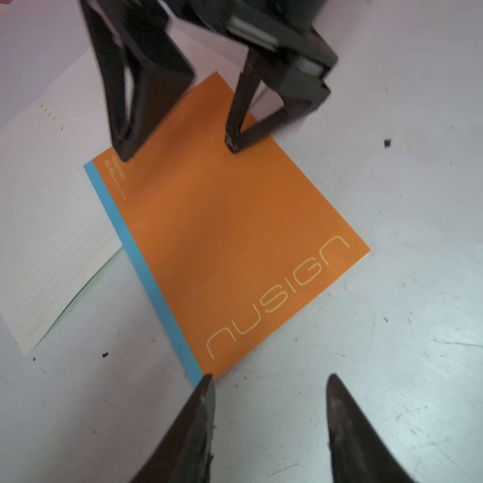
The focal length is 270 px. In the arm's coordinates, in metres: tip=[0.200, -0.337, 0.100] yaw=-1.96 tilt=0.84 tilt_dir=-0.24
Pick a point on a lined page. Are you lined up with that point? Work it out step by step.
Lined page: pixel (23, 210)
Where the gripper would land if lowered straight down: (290, 369)
Error right in the picture ≈ -0.250 m
Error up in the picture ≈ 0.128 m
Picture right, in the arm's axes = (cos(yaw), sin(yaw)) = (cos(-1.96), sin(-1.96)) = (-0.379, -0.925)
Picture up, in the arm's axes = (-sin(yaw), cos(yaw)) = (0.925, -0.379)
Move = error right · picture right + error up · picture up = -0.250 · (-0.379, -0.925) + 0.128 · (0.925, -0.379) = (0.213, 0.183) m
Target = tip + move = (0.200, -0.337) + (0.213, 0.183) = (0.413, -0.154) m
Distance to move = √(0.213² + 0.183²) = 0.281 m
Lined up (within 0.02 m)? 0.281 ≥ 0.02, so no
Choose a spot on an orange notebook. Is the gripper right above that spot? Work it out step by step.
Orange notebook: pixel (238, 242)
Where the gripper would land if lowered straight down: (290, 369)
Error right in the picture ≈ -0.038 m
Error up in the picture ≈ 0.086 m
Picture right, in the arm's axes = (cos(yaw), sin(yaw)) = (cos(-1.96), sin(-1.96)) = (-0.379, -0.925)
Picture up, in the arm's axes = (-sin(yaw), cos(yaw)) = (0.925, -0.379)
Move = error right · picture right + error up · picture up = -0.038 · (-0.379, -0.925) + 0.086 · (0.925, -0.379) = (0.094, 0.003) m
Target = tip + move = (0.200, -0.337) + (0.094, 0.003) = (0.294, -0.334) m
Distance to move = √(0.094² + 0.003²) = 0.094 m
Lined up (within 0.02 m)? 0.094 ≥ 0.02, so no
